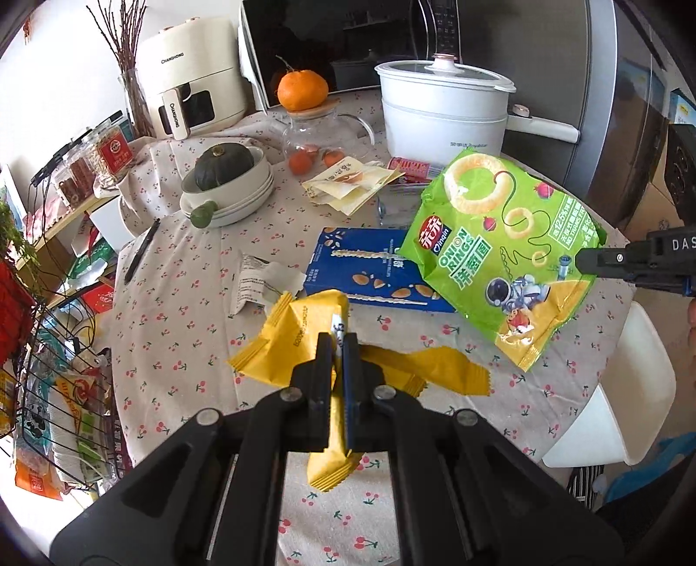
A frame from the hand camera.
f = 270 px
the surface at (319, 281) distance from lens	26.8 cm
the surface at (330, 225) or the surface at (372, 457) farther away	the surface at (330, 225)
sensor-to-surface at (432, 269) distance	23.1 cm
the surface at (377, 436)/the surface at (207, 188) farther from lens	the surface at (207, 188)
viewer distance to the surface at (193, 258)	35.7 cm
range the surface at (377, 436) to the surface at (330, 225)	31.6 cm
